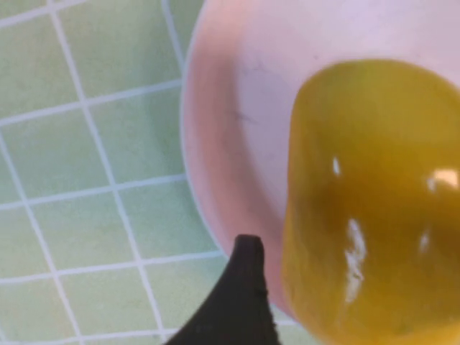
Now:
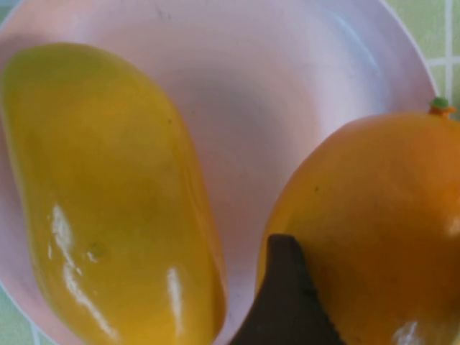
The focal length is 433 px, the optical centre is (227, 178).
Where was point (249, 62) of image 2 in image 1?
out of view
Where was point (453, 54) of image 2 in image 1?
out of view
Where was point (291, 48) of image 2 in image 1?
out of view
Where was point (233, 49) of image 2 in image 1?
out of view
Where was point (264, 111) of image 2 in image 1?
out of view
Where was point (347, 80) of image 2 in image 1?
out of view
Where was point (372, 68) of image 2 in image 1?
out of view
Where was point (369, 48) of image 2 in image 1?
out of view
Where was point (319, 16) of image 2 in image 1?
out of view
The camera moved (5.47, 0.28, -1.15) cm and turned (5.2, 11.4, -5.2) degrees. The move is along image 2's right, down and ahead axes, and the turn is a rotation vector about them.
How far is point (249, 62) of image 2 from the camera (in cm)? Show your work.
Match in image 1: out of view, so can't triangulate
Depth ~ 18.1 cm
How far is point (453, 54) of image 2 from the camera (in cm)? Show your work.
Match in image 1: out of view, so can't triangulate
Depth ~ 17.8 cm
